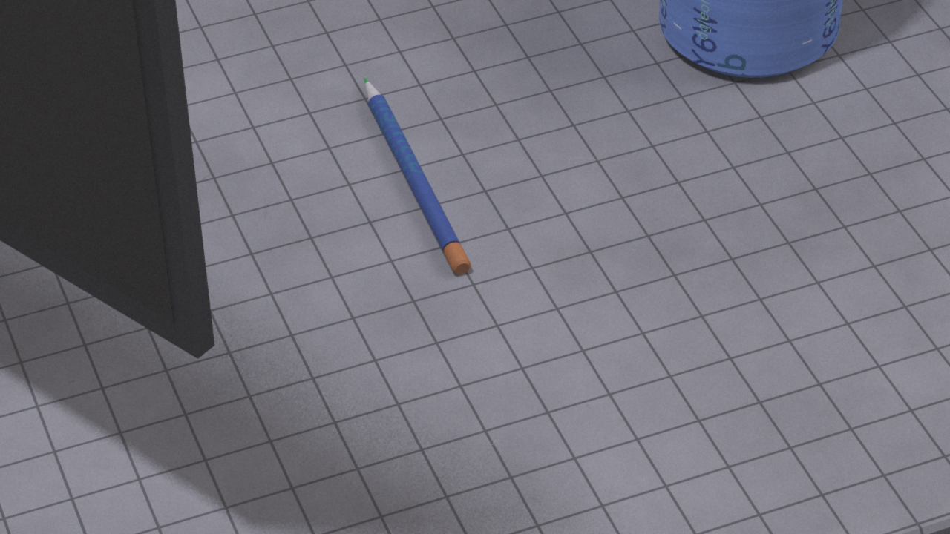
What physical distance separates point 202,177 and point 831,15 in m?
0.267

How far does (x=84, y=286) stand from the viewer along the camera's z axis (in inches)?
32.87

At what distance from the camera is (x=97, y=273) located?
82.3 cm

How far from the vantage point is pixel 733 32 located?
1.022 m

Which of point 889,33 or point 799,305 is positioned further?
point 889,33

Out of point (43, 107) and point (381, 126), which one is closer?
point (43, 107)

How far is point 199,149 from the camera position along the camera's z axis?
101.3cm

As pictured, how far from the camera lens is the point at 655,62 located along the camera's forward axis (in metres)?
1.051

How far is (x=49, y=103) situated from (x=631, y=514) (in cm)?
24.6

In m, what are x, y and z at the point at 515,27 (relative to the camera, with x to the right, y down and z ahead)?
(0.017, -0.102, 1.070)

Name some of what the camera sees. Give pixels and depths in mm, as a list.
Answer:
- pen (418, 182): 986 mm

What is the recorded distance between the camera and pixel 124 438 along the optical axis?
0.895m

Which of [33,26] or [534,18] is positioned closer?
[33,26]

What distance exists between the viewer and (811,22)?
102.5 centimetres

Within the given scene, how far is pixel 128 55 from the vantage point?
0.738m

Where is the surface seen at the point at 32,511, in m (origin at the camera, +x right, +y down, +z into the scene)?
(-0.154, 0.085, 0.870)

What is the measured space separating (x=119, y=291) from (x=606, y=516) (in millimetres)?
185

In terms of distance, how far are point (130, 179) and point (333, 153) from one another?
23.9cm
